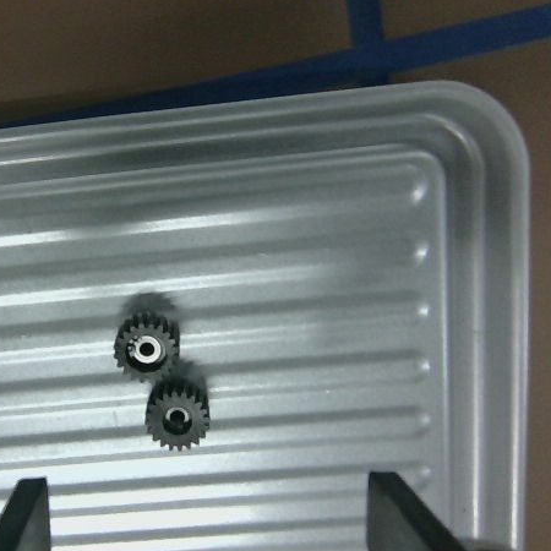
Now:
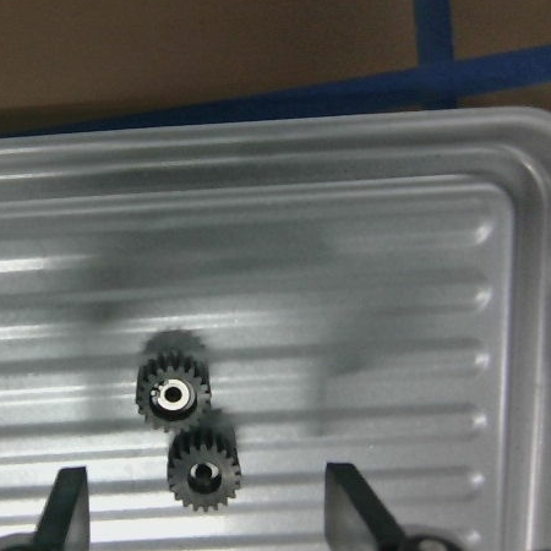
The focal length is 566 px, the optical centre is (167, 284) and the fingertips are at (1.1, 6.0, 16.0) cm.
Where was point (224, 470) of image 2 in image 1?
[194, 413]
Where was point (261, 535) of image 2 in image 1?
[233, 472]
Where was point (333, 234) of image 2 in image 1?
[282, 202]
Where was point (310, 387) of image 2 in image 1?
[269, 339]
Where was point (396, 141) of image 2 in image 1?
[333, 117]
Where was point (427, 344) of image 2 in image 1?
[373, 298]
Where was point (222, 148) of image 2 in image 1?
[181, 130]
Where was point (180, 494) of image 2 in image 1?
[157, 435]
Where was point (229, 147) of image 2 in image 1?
[187, 128]
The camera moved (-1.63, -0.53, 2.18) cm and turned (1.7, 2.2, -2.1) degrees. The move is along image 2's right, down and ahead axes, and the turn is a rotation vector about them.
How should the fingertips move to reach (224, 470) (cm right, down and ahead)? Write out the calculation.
Match in image 1: (194, 413)
Lens distortion: small
Without the rotation = (194, 413) rotated by (-1.7, -2.2, 2.1) degrees = (167, 431)
Shift in x = 167 - 224 = -57 px
Pixels from centre = 167 - 167 = 0 px
Depth = (focal length * move right - pixels from centre * move ahead) / shift = (566 * (-1.63) - 0 * 2.18) / (-57) = (-922.58 - 0) / (-57) = -922.58 / (-57) = 16.2 cm
Right of the camera = (x - centre x) * depth / focal length = (224 - 167) * 16.2 / 566 = 1.6 cm
Down from the camera = (y - centre y) * depth / focal length = (470 - 284) * 16.2 / 566 = 5.3 cm
Offset = (right, down, depth) - fingertips = (1.6, 5.3, 16.2) - (1.1, 6.0, 16.0) = (0.5, -0.7, 0.2) cm
Would closing now pinch that exact spot? yes
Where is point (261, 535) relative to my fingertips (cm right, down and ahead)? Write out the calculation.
Match in image 1: (233, 472)
Lens distortion: small
Without the rotation = (233, 472) rotated by (-1.7, -2.2, 2.1) degrees = (204, 492)
Shift in x = 204 - 261 = -57 px
Pixels from centre = 204 - 167 = 37 px
Depth = (focal length * move right - pixels from centre * move ahead) / shift = (566 * (-1.63) - 37 * 2.18) / (-57) = (-922.58 - 80.66) / (-57) = -1003.24 / (-57) = 17.6 cm
Right of the camera = (x - centre x) * depth / focal length = (261 - 167) * 17.6 / 566 = 2.9 cm
Down from the camera = (y - centre y) * depth / focal length = (535 - 284) * 17.6 / 566 = 7.8 cm
Offset = (right, down, depth) - fingertips = (2.9, 7.8, 17.6) - (1.1, 6.0, 16.0) = (1.8, 1.8, 1.6) cm
Would closing now pinch that exact spot? no
